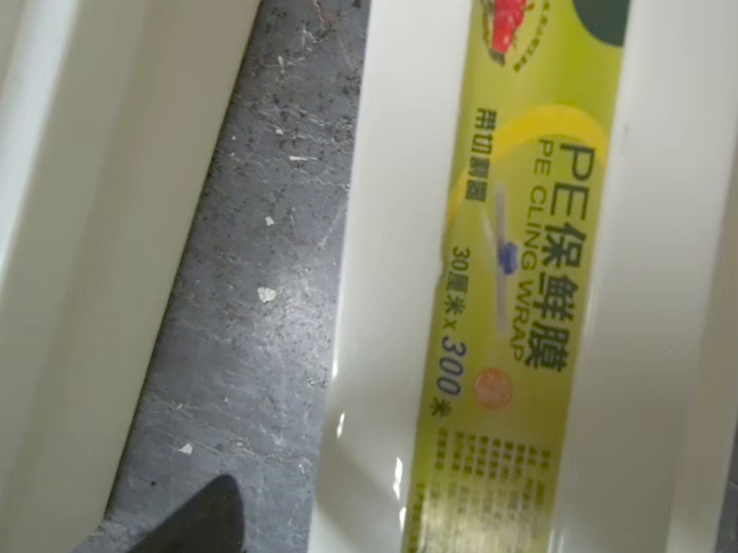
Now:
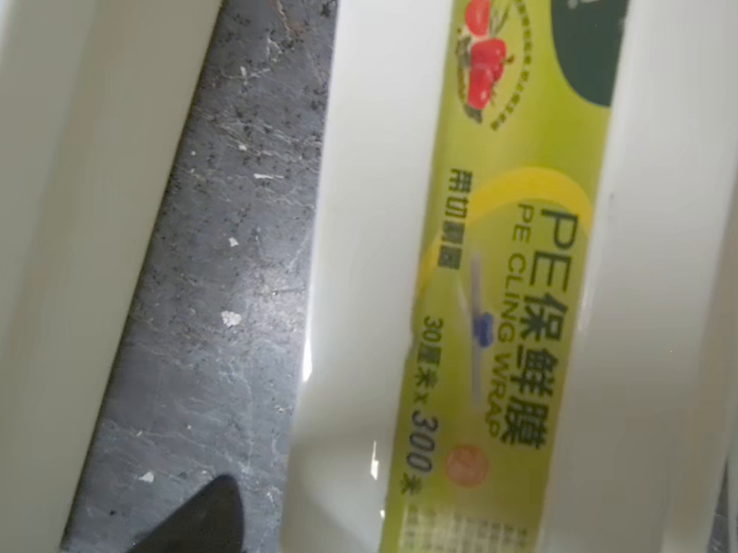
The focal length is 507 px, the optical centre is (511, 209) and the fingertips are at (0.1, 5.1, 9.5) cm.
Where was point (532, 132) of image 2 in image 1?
[551, 71]
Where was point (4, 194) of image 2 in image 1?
[70, 160]
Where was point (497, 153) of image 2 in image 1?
[519, 92]
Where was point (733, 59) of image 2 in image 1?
[736, 0]
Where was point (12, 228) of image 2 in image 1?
[76, 193]
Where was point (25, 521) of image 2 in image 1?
[72, 491]
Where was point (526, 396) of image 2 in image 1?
[548, 321]
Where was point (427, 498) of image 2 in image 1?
[456, 422]
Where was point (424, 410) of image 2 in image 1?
[453, 336]
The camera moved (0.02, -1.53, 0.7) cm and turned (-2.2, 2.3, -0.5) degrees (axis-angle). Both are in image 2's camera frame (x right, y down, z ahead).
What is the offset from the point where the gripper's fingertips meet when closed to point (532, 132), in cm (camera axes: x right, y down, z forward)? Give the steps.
In image 1: (551, 71)
Lens distortion: small
Without the rotation = (551, 71) rotated by (2.2, -2.3, 0.5) degrees = (532, 50)
Parallax in y = 50 - 132 = -82 px
Pixels from centre = 50 - 209 = -159 px
Depth = (focal length * move down - pixels from centre * move ahead) / parallax = (507 * (-1.53) - (-159) * 0.7) / (-82) = (-775.71 - (-111.3)) / (-82) = -664.41 / (-82) = 8.1 cm
Right of the camera = (x - centre x) * depth / focal length = (532 - 511) * 8.1 / 507 = 0.3 cm
Down from the camera = (y - centre y) * depth / focal length = (132 - 209) * 8.1 / 507 = -1.2 cm
From the fingertips = (right, down, depth) - fingertips = (0.3, -1.2, 8.1) - (0.1, 5.1, 9.5) = (0.2, -6.3, -1.4) cm
Between the fingers? no
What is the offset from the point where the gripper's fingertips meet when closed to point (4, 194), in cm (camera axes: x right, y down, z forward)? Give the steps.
In image 1: (70, 160)
Lens distortion: small
Without the rotation = (70, 160) rotated by (2.2, -2.3, 0.5) degrees = (31, 134)
Parallax in y = 134 - 194 = -60 px
Pixels from centre = 134 - 209 = -75 px
Depth = (focal length * move down - pixels from centre * move ahead) / parallax = (507 * (-1.53) - (-75) * 0.7) / (-60) = (-775.71 - (-52.5)) / (-60) = -723.21 / (-60) = 12.1 cm
Right of the camera = (x - centre x) * depth / focal length = (4 - 511) * 12.1 / 507 = -12.1 cm
Down from the camera = (y - centre y) * depth / focal length = (194 - 209) * 12.1 / 507 = -0.4 cm
From the fingertips = (right, down, depth) - fingertips = (-12.1, -0.4, 12.1) - (0.1, 5.1, 9.5) = (-12.2, -5.5, 2.6) cm
Between the fingers? no
